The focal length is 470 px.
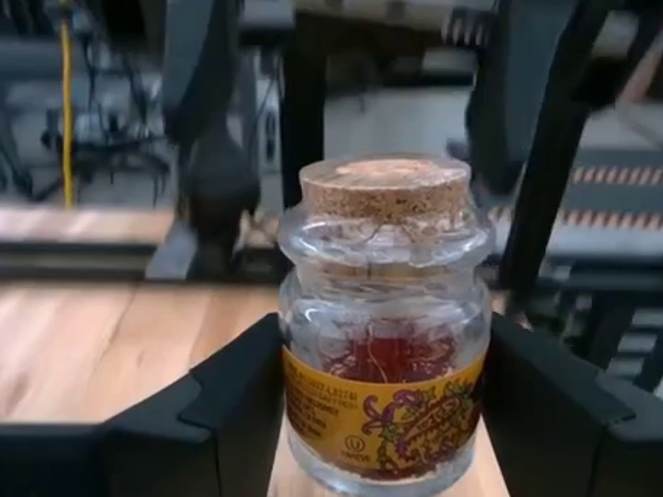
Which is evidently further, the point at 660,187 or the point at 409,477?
the point at 660,187

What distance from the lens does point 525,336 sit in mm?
85

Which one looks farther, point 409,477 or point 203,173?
point 203,173

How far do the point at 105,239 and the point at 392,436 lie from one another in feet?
2.140

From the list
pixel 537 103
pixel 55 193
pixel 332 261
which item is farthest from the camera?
pixel 55 193

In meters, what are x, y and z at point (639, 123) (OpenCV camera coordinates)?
(2.339, -0.948, 3.498)

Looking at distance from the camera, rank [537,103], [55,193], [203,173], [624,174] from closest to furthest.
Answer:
1. [537,103]
2. [203,173]
3. [55,193]
4. [624,174]

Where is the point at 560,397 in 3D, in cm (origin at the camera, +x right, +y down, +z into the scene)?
(3.3, 2.1, 6.6)

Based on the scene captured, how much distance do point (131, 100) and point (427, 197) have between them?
2497mm

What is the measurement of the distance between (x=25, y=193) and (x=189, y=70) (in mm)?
2791

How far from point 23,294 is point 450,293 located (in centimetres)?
61.7

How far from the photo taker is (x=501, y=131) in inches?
3.99

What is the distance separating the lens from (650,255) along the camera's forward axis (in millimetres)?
606

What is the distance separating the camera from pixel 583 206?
2.358 meters

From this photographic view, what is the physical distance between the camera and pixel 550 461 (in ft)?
0.229

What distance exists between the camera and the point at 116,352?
482 millimetres

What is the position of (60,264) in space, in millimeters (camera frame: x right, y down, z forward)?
(-336, 20, 585)

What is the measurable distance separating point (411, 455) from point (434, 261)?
36 mm

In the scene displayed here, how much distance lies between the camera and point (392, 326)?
7.3cm

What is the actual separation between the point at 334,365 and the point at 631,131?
13.265 ft

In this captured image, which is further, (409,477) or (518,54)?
(518,54)

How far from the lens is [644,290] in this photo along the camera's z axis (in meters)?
0.550

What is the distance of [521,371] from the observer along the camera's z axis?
77mm
